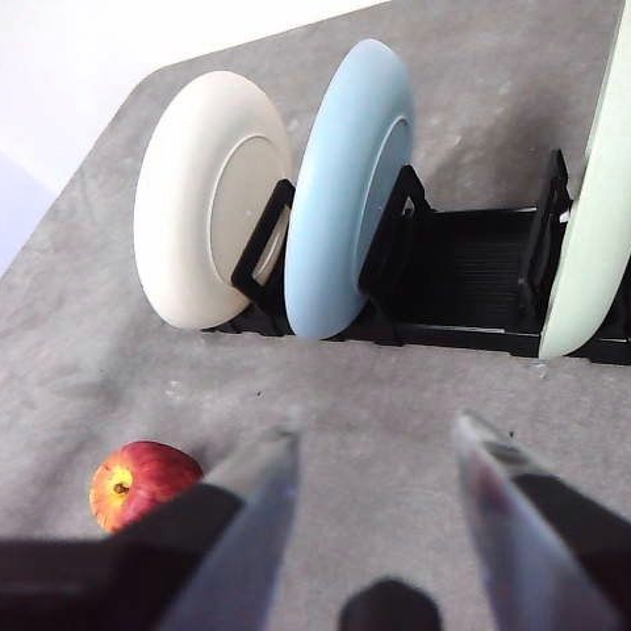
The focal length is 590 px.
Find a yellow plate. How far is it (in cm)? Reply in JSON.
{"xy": [207, 197], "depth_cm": 41.5}
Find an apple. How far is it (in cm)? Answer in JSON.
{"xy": [145, 485], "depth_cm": 40.8}
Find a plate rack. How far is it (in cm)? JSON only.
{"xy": [476, 281], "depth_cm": 43.6}
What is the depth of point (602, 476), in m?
0.33
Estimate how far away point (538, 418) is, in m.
0.36
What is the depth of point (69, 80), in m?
1.09
